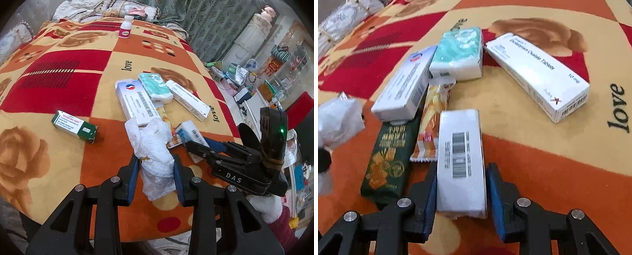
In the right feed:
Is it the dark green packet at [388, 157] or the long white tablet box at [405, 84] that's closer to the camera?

dark green packet

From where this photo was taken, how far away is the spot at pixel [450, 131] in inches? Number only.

4.7

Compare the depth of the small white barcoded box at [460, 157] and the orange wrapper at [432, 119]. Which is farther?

orange wrapper

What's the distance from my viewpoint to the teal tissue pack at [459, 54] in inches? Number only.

6.9

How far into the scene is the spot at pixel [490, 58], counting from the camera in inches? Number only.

7.7

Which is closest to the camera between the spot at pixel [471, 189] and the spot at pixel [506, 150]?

spot at pixel [471, 189]

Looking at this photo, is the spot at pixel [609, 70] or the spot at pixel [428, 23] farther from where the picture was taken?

spot at pixel [428, 23]

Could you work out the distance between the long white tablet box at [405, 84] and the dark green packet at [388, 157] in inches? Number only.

2.8

